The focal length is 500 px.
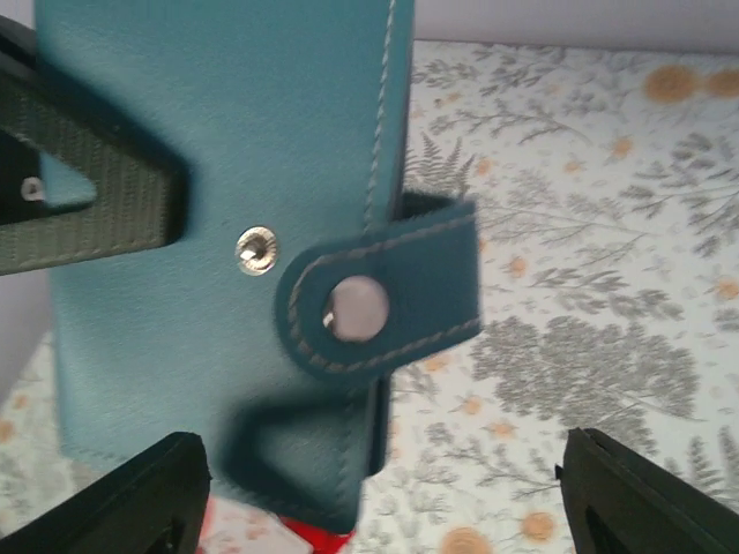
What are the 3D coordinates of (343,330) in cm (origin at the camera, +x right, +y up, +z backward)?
(-0.4, -0.8, -7.7)

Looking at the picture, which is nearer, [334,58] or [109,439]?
[334,58]

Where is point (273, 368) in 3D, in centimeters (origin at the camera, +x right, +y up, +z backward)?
(-1.8, -1.7, -9.2)

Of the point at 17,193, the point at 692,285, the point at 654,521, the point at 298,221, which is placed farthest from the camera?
the point at 692,285

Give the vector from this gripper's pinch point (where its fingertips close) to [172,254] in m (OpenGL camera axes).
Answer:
(-0.042, 0.039, -0.002)

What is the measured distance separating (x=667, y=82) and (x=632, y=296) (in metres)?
0.19

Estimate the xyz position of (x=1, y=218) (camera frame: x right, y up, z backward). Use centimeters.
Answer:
(-9.0, 1.4, -12.3)

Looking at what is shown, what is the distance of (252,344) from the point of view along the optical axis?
0.306 feet

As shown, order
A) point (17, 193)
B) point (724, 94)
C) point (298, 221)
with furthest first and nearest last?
point (724, 94) > point (17, 193) > point (298, 221)

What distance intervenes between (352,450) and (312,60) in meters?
0.07

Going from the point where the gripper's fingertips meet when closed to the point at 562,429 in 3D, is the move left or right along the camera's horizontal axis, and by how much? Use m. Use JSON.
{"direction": "right", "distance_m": 0.132}

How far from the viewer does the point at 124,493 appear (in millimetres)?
72

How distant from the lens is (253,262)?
9.2cm

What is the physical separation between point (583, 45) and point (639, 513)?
19.17 inches

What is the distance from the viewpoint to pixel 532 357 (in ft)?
1.22

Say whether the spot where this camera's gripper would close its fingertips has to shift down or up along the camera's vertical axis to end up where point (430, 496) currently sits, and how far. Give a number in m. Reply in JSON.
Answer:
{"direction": "down", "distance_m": 0.130}

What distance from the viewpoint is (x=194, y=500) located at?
95 mm

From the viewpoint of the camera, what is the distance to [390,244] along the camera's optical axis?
0.256ft

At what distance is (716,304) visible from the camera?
13.00 inches

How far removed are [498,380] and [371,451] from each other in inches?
12.01

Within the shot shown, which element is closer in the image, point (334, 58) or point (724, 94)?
point (334, 58)

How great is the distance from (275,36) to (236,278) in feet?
0.14

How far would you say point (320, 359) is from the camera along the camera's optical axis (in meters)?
0.08

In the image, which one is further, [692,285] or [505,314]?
[505,314]

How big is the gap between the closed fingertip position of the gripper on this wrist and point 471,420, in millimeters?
299

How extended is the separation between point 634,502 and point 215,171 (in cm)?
8.9

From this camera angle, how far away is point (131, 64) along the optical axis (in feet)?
0.31
